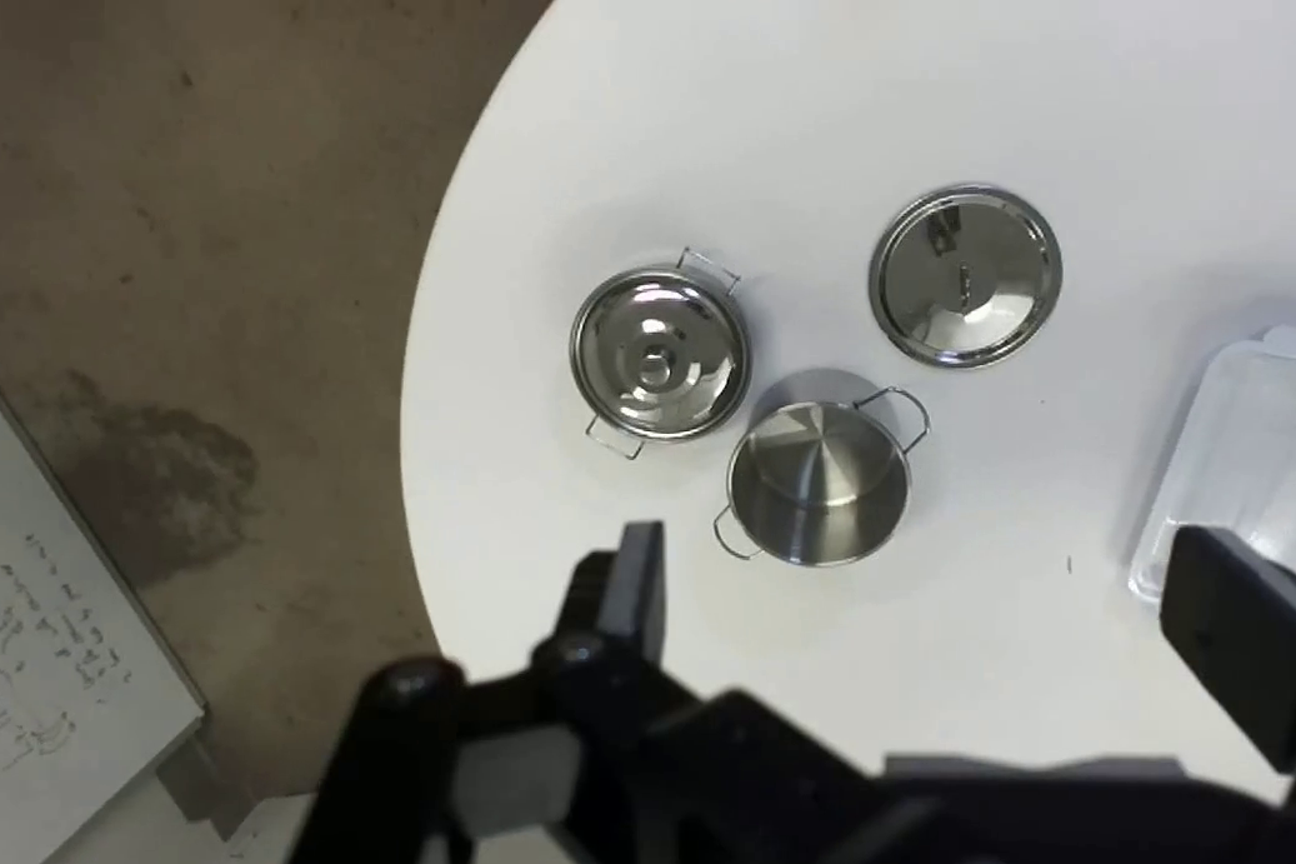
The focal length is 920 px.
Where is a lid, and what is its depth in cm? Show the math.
Position in the image: (969, 254)
Edge pixels: (896, 345), (1032, 208)
Size in pixels = √((1032 − 896)² + (345 − 208)²) = 193 px
True size ≈ 9.8 cm
Distance = focal length × true size / size in pixels = 920 × 9.8 / 193 = 46.7 cm
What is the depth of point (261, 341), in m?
1.451
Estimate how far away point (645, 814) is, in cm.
9.7
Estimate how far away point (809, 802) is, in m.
0.084
